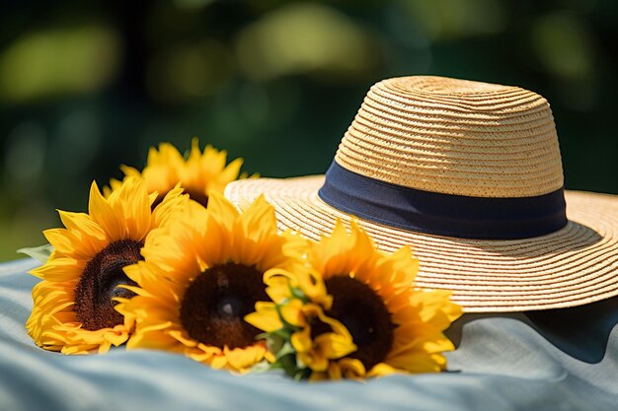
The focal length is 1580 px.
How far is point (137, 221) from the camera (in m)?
1.100
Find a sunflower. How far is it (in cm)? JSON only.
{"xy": [358, 308], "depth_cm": 101.4}
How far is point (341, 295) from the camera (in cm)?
101.2
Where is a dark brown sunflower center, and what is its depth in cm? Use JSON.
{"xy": [105, 285], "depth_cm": 108.6}
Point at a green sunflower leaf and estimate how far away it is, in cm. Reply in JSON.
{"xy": [38, 252], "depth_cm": 116.3}
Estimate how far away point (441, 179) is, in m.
1.169
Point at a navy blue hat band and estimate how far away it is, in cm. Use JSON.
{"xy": [443, 208], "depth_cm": 117.2}
